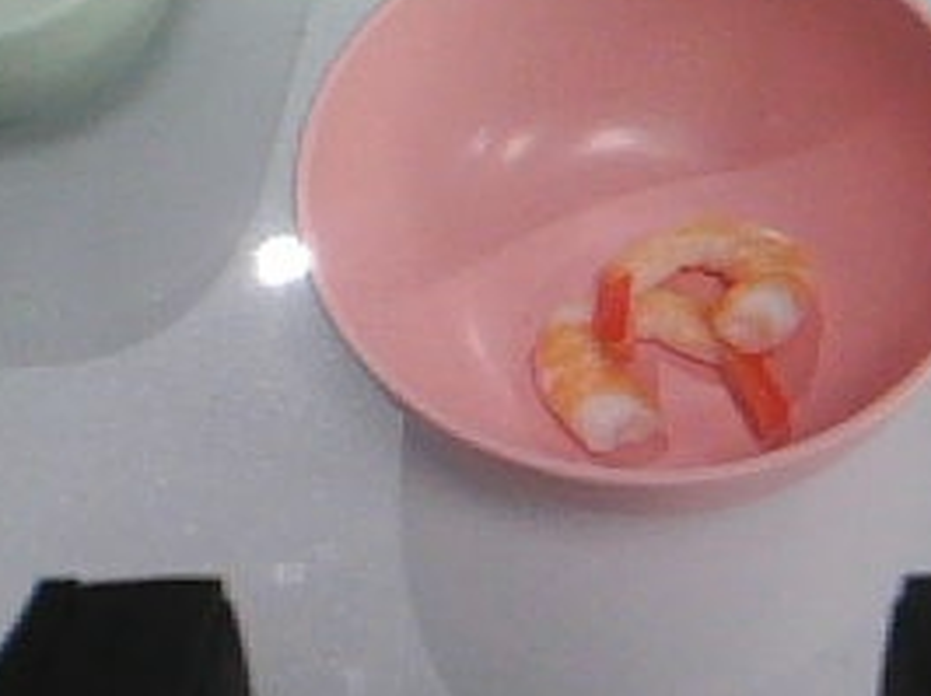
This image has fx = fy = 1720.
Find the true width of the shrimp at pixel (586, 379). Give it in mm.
approximately 18 millimetres

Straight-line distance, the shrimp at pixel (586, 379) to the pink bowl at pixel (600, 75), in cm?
approximately 6.8 centimetres

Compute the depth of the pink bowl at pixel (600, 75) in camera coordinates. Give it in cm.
approximately 37.3 centimetres

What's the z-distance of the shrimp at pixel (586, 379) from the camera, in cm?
approximately 35.2 centimetres

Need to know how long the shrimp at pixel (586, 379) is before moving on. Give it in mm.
approximately 30 millimetres

